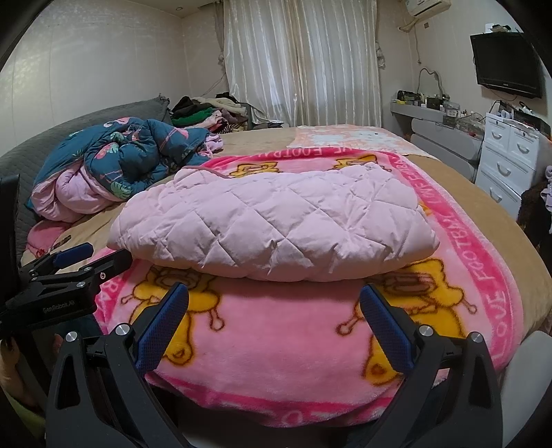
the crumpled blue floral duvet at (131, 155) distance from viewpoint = 79.8 centimeters
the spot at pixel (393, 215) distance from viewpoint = 25.7 centimeters
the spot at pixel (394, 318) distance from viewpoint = 7.9 centimeters
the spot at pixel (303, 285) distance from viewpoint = 29.8 centimeters
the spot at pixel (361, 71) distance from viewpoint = 209.9 centimeters
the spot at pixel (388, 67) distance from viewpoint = 199.9 centimeters
